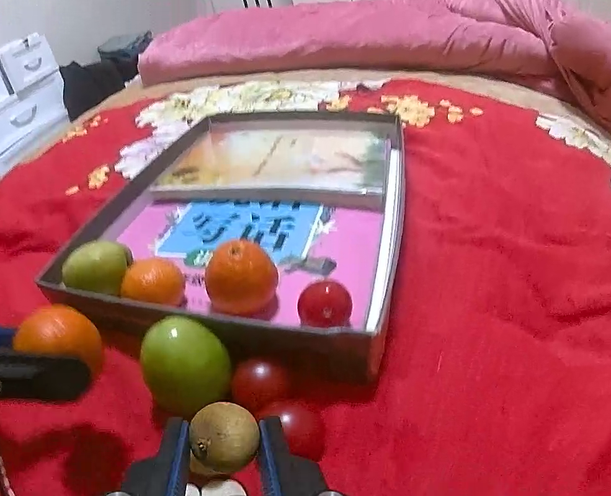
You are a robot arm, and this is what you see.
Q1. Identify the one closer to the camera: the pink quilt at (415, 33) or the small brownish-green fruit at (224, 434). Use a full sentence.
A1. Comparing the pink quilt at (415, 33) and the small brownish-green fruit at (224, 434), the smaller distance from the camera belongs to the small brownish-green fruit.

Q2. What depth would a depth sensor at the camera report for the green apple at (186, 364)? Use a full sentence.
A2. Relative to the camera, the green apple at (186, 364) sits at a depth of 158 mm.

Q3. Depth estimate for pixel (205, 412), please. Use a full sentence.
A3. Relative to the camera, pixel (205, 412) sits at a depth of 106 mm.

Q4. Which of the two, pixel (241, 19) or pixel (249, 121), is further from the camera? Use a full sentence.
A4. Of pixel (241, 19) and pixel (249, 121), the one sitting further away is pixel (241, 19).

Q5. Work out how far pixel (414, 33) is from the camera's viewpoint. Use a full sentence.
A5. Along the camera's viewing axis, pixel (414, 33) is 654 mm out.

